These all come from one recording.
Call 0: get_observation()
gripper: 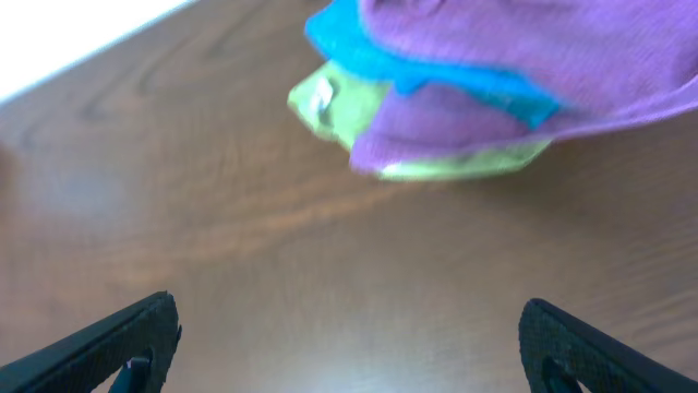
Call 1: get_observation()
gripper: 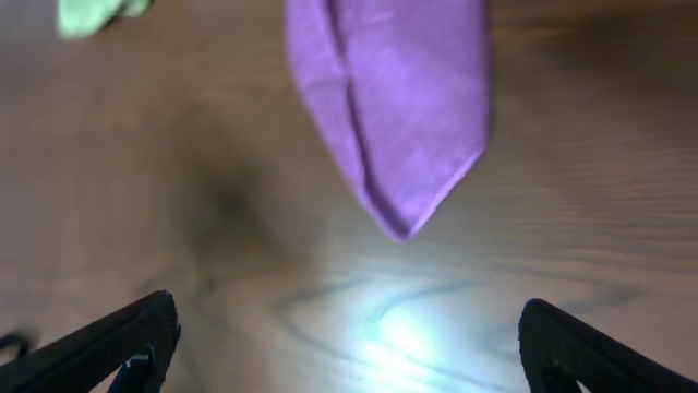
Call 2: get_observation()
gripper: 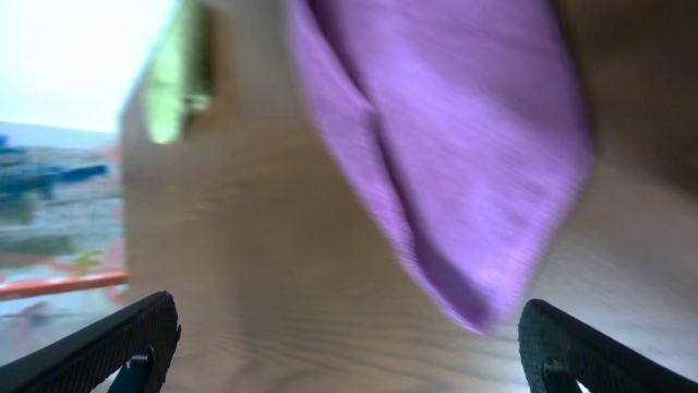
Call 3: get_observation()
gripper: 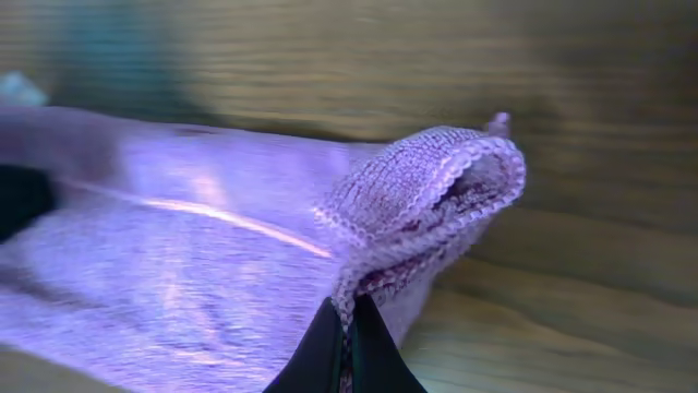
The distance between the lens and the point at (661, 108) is 0.138 m.
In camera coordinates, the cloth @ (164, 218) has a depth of 0.172 m.
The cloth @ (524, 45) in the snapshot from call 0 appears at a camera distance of 0.250 m.
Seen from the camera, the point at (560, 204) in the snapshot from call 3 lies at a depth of 0.140 m.
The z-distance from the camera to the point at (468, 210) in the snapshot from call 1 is 0.275 m.
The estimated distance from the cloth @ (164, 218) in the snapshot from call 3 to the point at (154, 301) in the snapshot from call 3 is 0.040 m.
